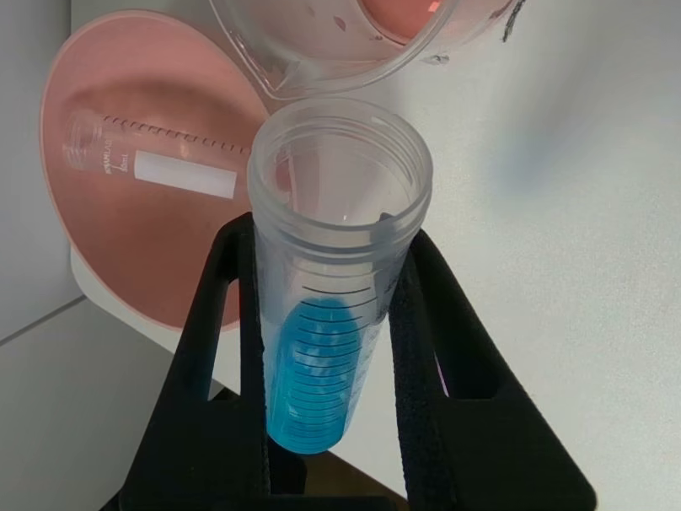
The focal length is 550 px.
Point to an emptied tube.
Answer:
(146, 159)

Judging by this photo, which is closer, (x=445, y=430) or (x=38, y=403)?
(x=445, y=430)

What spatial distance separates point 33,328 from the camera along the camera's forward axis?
39.9cm

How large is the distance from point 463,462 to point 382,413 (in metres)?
0.277

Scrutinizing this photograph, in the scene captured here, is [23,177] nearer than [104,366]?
Yes

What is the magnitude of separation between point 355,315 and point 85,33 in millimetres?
187

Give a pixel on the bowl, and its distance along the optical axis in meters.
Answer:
[138, 231], 0.298 meters

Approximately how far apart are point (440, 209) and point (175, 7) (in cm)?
17.6

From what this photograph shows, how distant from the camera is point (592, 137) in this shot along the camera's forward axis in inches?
9.14

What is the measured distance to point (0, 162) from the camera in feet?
1.023

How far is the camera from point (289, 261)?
0.104 meters

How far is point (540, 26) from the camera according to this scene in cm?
22.4

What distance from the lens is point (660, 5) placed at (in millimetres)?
207

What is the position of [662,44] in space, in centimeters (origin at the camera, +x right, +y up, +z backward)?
(11.6, 7.7, -21.1)

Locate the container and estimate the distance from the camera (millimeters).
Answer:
(350, 19), 228 millimeters

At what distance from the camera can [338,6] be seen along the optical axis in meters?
0.223

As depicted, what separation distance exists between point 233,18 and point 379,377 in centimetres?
22.9

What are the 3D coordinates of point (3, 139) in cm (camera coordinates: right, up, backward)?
(-20.5, 7.1, -30.7)

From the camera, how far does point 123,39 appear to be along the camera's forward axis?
0.752 feet

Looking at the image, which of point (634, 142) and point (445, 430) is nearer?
point (445, 430)

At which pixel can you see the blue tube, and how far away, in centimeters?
(332, 289), 10.6 centimeters
